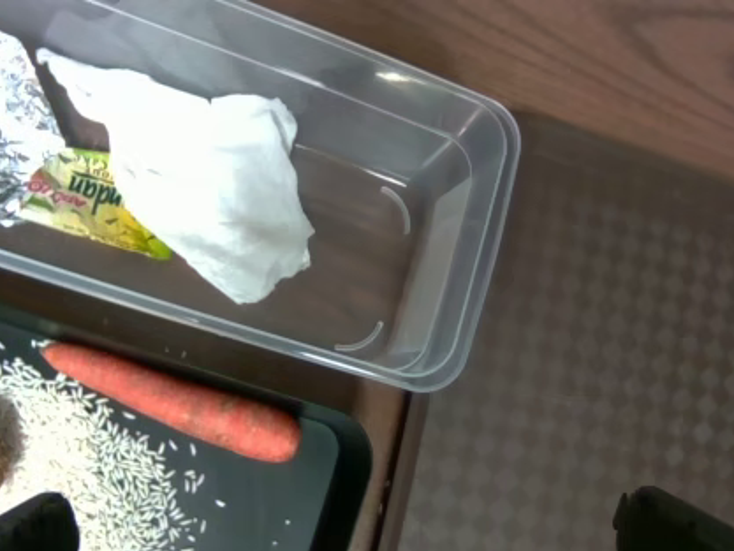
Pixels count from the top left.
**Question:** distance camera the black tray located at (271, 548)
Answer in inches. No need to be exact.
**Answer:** Around 12in.

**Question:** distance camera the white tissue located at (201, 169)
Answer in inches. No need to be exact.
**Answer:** Around 11in.

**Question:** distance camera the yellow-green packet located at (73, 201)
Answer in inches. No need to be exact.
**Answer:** Around 11in.

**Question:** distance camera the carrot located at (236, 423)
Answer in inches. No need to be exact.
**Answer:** Around 11in.

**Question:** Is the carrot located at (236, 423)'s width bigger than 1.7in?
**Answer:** No

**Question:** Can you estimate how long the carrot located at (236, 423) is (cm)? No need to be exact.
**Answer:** It's 13cm long.

